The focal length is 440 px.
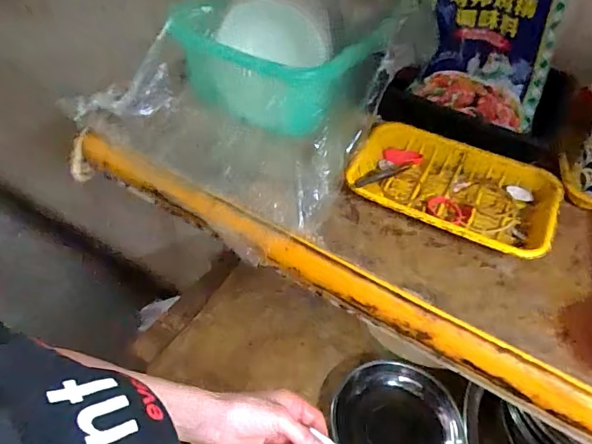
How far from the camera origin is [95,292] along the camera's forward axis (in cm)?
162.4

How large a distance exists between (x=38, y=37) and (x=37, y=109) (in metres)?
0.542

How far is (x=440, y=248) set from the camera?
38.0 cm

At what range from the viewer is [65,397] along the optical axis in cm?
27.1

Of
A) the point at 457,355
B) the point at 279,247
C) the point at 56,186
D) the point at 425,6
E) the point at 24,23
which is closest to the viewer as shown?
the point at 457,355

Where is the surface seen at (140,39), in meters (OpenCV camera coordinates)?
(-0.287, -0.337, 0.815)

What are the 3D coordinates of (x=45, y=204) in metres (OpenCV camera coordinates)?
(-0.893, -0.061, 1.575)

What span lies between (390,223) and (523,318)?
0.129m

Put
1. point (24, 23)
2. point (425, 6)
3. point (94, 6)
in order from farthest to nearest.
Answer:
point (24, 23) → point (94, 6) → point (425, 6)

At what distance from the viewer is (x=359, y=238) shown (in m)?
0.381

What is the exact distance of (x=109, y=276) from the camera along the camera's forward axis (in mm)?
1635

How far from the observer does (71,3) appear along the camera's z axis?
2.778 feet

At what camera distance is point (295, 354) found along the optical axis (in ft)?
2.370

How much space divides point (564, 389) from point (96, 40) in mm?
942

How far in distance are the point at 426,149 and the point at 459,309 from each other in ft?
0.578

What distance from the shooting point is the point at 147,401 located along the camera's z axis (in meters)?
0.304

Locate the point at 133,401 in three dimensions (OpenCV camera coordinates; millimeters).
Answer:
(-108, 120, 294)

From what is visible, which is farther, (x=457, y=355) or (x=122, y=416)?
(x=457, y=355)

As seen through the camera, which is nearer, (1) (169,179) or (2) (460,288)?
(2) (460,288)

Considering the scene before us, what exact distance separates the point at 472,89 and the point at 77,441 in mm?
455

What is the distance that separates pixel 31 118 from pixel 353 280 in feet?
4.744

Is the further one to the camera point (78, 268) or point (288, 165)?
point (78, 268)

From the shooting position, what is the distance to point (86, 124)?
443mm
